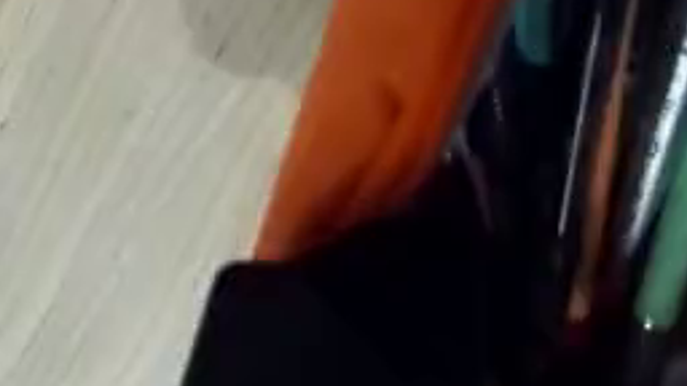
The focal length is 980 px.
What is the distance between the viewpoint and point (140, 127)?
0.250 m

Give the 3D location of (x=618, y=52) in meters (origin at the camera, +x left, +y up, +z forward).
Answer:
(-0.051, 0.026, 0.175)

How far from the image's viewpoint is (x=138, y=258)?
27.9 cm

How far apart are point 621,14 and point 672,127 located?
0.023 metres

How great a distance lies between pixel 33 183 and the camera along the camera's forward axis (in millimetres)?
260

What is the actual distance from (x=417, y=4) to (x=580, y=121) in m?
0.041

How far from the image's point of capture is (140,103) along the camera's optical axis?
0.805ft

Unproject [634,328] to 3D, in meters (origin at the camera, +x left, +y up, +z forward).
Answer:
(-0.055, -0.026, 0.180)

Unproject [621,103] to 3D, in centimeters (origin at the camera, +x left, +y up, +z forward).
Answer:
(-5.1, 1.7, 17.5)

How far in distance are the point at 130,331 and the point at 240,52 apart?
0.102 metres

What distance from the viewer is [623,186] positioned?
17.7cm

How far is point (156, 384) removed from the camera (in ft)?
1.033

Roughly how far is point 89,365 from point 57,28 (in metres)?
0.117

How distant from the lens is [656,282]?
177 millimetres

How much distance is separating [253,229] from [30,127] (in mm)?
62

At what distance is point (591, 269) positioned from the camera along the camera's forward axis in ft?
0.593

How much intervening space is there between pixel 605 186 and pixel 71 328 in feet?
0.579

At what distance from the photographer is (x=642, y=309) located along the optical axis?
17.9 cm
